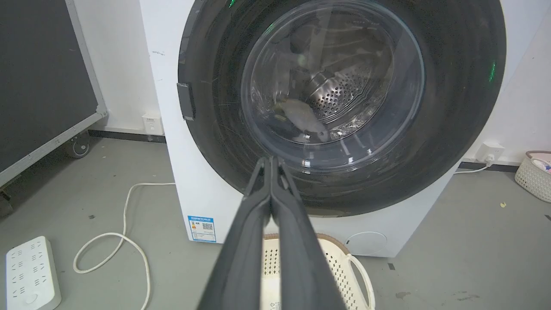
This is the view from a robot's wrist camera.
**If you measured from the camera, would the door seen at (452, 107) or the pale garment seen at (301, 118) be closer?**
The door.

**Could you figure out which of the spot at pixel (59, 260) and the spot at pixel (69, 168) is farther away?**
The spot at pixel (69, 168).

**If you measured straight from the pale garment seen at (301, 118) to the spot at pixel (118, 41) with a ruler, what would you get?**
92.0 centimeters.

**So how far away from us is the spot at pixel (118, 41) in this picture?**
85.9 centimeters.

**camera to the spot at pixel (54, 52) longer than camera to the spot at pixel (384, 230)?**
Yes.

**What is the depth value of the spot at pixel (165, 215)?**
73.0 centimeters.

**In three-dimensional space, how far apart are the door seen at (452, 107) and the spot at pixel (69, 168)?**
135.1 centimeters.

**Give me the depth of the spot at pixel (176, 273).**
56.4 centimeters.

